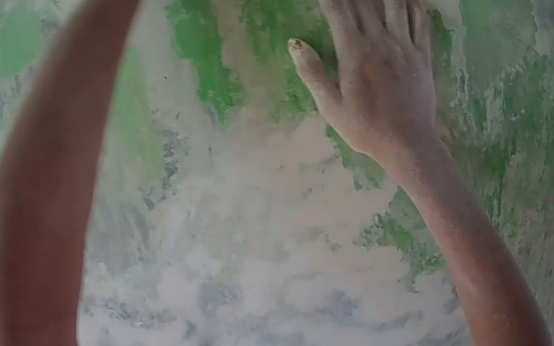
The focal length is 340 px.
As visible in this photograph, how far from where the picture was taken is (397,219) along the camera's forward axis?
0.30m

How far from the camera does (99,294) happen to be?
1.053 feet

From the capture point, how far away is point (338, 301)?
32.5 centimetres

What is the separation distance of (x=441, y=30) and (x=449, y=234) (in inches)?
6.78

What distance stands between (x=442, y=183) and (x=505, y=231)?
0.16 m

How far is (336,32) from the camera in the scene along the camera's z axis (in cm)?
23.5

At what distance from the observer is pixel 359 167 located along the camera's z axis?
28.8 cm

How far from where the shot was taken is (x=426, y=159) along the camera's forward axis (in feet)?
0.76

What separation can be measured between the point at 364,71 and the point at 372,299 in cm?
22.6

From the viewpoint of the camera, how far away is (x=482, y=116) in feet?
0.90

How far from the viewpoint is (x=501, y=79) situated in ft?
0.86

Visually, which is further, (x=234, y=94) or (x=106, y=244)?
(x=106, y=244)

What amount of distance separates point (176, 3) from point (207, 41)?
4.3 cm

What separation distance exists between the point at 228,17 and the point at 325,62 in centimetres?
8.5

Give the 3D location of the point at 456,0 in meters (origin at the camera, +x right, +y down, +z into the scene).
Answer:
(0.163, -0.156, 0.245)

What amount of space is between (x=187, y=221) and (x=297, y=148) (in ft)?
0.39

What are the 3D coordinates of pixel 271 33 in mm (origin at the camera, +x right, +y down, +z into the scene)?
(-3, -112, 255)

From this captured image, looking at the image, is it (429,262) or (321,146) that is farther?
(429,262)

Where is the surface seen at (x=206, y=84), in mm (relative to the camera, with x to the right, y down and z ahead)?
(-56, -72, 264)

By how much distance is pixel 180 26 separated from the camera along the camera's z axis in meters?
0.25
